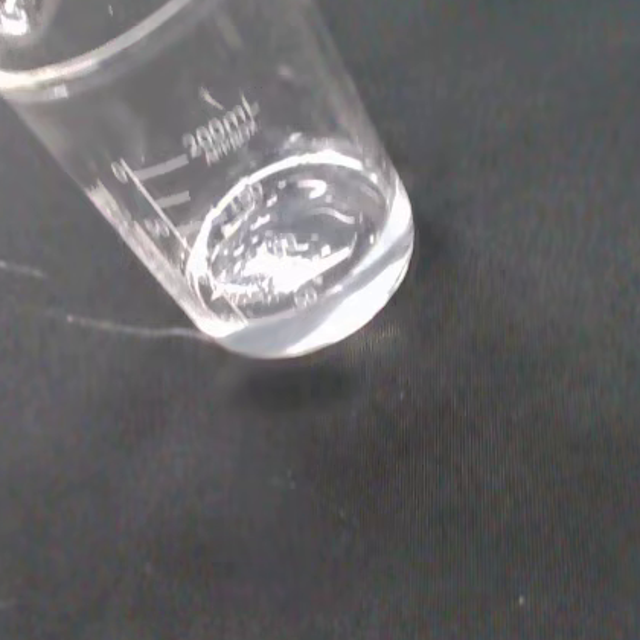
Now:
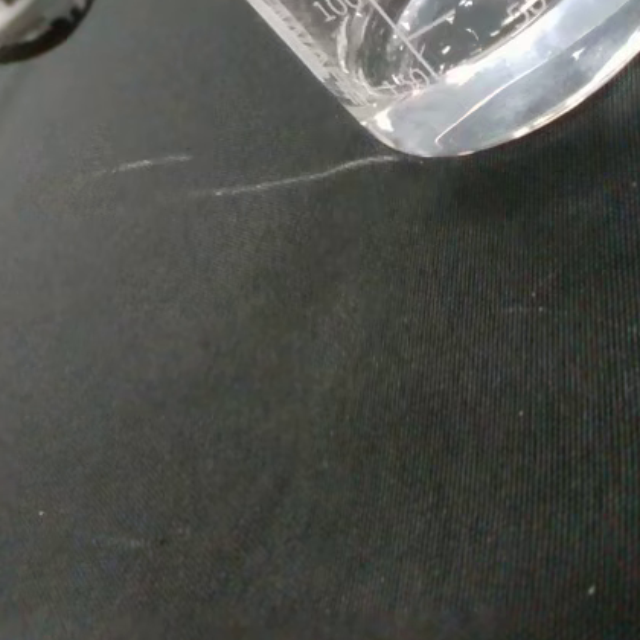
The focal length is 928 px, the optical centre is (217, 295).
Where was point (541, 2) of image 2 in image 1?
[315, 286]
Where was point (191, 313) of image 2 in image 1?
[45, 421]
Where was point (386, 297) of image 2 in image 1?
[196, 450]
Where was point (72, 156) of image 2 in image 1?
out of view
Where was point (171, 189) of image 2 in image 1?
[26, 300]
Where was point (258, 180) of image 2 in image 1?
[103, 319]
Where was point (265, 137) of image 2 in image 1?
[110, 281]
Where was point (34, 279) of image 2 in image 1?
out of view
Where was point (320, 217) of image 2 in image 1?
[152, 369]
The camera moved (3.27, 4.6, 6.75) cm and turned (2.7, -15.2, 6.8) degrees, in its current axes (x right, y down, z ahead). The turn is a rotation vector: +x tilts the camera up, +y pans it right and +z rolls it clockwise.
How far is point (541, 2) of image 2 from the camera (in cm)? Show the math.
Match in image 1: (315, 286)
Lens distortion: small
Corrected for the turn = (315, 286) rotated by (-2.7, 15.2, -6.8) degrees = (578, 303)
Disparity in y = 303 - 2 = 301 px
Pixels from centre = 303 - 295 = 8 px
Depth = (focal length * move down - pixels from centre * move ahead) / disparity = (928 * 4.6 - 8 * 6.75) / 301 = (4268.8 - 54) / 301 = 4214.8 / 301 = 14.0 cm
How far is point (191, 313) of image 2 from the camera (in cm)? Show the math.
Match in image 1: (45, 421)
Lens distortion: small
Corrected for the turn = (45, 421) rotated by (-2.7, 15.2, -6.8) degrees = (311, 469)
Disparity in y = 469 - 313 = 156 px
Pixels from centre = 469 - 295 = 174 px
Depth = (focal length * move down - pixels from centre * move ahead) / disparity = (928 * 4.6 - 174 * 6.75) / 156 = (4268.8 - 1174.5) / 156 = 3094.3 / 156 = 19.8 cm
